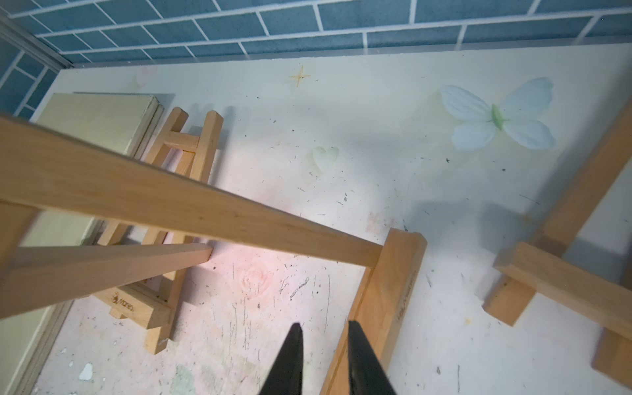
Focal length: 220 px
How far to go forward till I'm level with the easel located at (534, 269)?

0.057 metres

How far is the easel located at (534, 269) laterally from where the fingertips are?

0.147 metres to the right

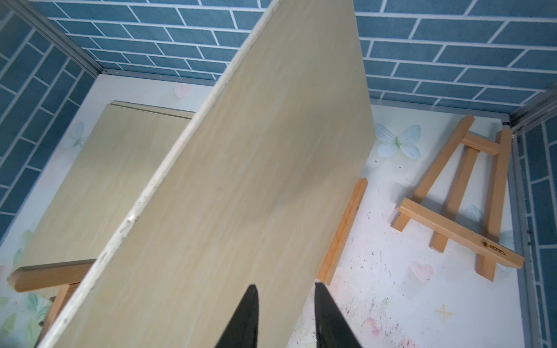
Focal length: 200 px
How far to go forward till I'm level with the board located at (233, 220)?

0.065 metres

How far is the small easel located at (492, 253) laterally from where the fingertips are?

0.352 metres to the right

